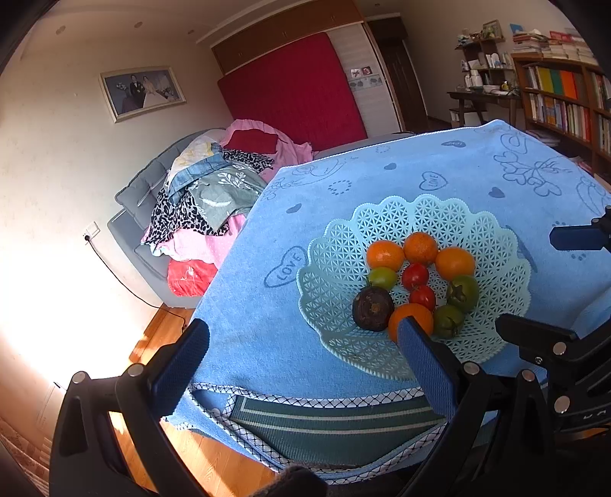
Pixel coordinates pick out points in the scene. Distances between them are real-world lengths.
| dist the spot at [166, 130] to the spot at [103, 263] | 1.49m. |
| distance the spot at [432, 427] to the spot at [309, 127] | 3.41m. |
| the spot at [145, 88] observed depth | 1.55m. |
| the spot at [272, 78] distance from lens | 2.65m. |
| the spot at [432, 427] depth value | 0.12m. |
